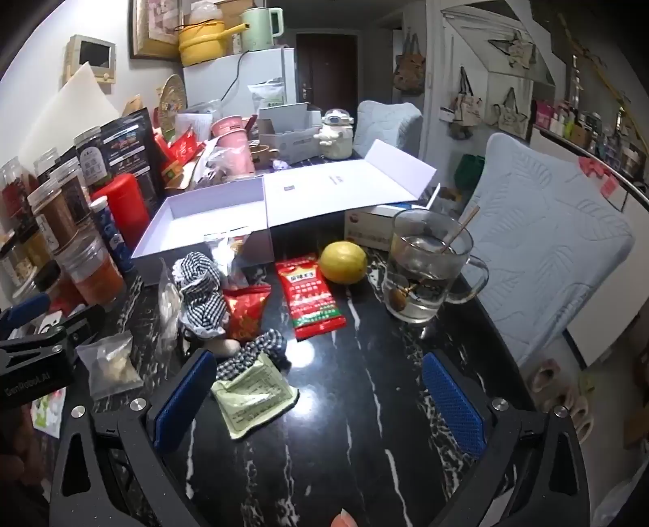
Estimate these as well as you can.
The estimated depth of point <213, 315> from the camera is 23.2 cm.
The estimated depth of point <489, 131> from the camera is 160.4 cm.
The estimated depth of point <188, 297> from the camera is 22.8 cm.
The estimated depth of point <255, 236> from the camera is 33.3 cm.
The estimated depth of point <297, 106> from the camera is 68.4 cm.
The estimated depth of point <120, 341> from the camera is 21.8 cm.
